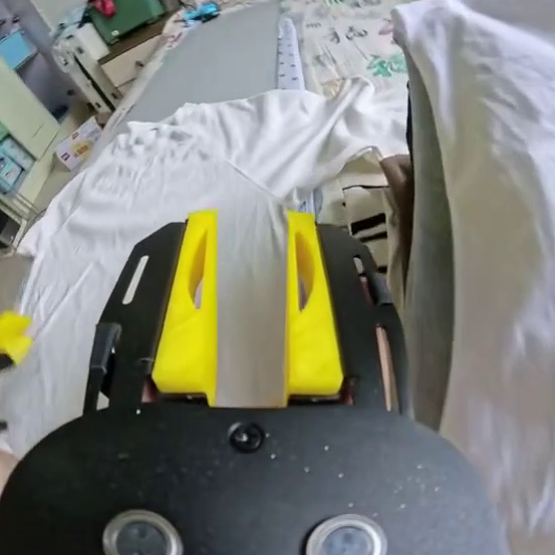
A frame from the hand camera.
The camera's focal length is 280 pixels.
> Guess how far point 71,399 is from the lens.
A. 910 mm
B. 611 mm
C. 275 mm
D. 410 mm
D
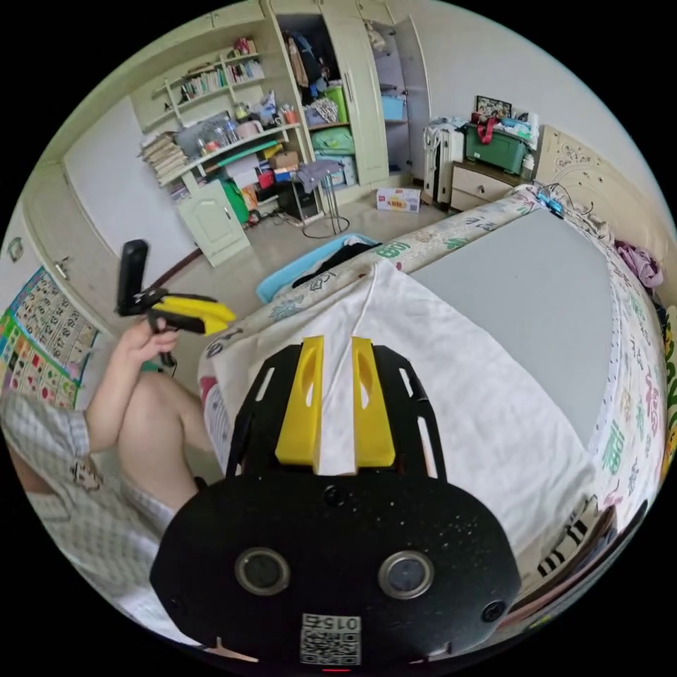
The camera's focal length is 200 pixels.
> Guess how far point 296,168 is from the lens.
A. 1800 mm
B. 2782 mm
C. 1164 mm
A
